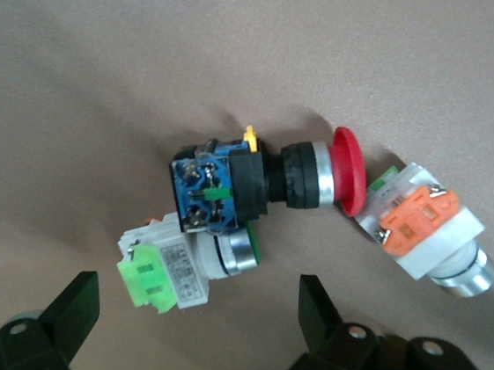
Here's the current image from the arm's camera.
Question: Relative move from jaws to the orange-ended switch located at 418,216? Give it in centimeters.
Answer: right by 9.2 cm, up by 4.3 cm, back by 2.0 cm

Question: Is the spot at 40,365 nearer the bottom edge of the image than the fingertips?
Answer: yes

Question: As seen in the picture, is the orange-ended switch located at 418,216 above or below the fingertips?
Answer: above

